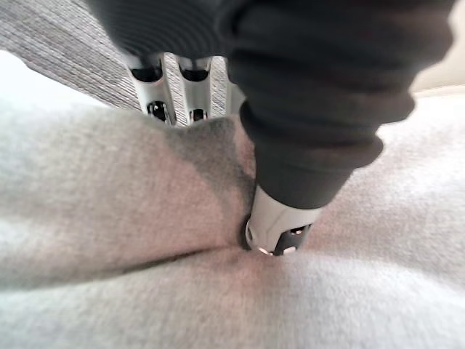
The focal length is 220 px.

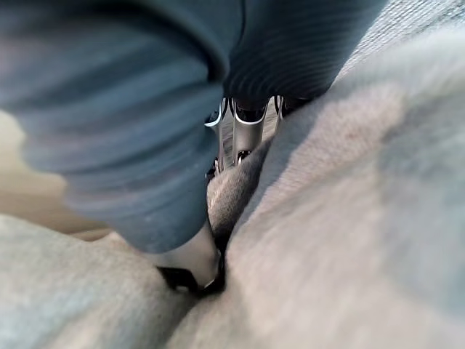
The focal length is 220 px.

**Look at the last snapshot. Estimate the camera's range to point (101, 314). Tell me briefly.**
It's roughly 0.060 meters from the lens.

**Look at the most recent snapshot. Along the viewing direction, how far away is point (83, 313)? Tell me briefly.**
It's about 0.060 meters away.

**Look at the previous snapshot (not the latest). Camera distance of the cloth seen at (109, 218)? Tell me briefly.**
0.091 meters, roughly.

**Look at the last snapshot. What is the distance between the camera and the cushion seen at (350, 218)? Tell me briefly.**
About 0.053 meters from the camera.

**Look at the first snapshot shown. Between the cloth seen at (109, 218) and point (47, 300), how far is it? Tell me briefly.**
Roughly 0.034 meters in a straight line.

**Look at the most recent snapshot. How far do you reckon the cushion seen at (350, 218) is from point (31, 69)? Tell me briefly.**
Looks like 0.070 meters.

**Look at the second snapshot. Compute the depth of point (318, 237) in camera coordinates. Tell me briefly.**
It's roughly 0.054 meters from the lens.

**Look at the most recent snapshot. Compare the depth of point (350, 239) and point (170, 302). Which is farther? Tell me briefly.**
Point (170, 302) is farther.

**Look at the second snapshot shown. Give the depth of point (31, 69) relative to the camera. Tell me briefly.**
The depth is 0.035 meters.

